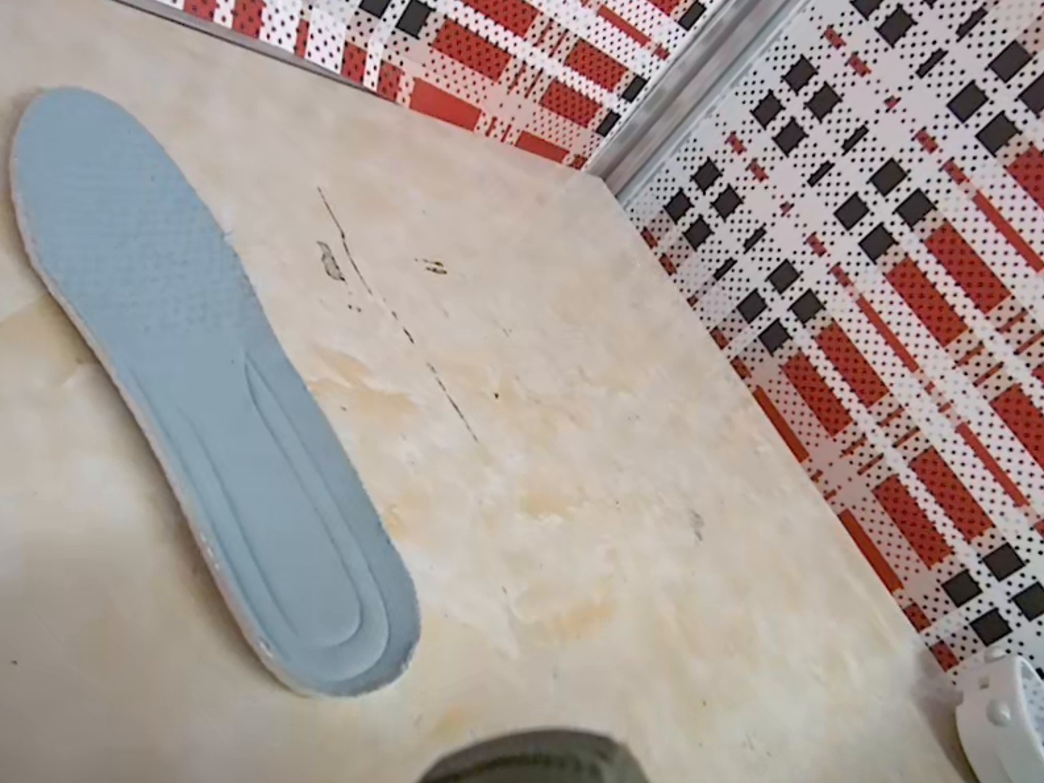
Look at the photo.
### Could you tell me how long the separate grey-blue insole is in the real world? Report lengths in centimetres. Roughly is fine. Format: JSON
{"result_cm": 23}

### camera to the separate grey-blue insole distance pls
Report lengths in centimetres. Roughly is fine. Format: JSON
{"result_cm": 29}

